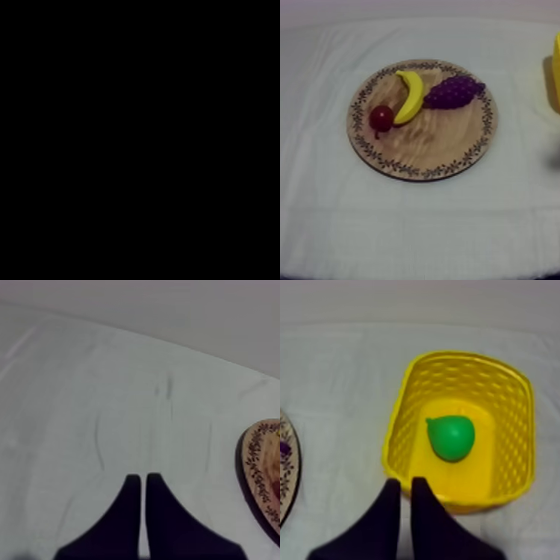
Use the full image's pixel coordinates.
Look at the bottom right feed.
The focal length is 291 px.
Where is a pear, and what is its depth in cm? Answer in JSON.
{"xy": [450, 436], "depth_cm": 38.9}
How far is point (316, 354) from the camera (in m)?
0.526
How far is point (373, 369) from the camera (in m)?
0.508
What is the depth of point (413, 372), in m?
0.389
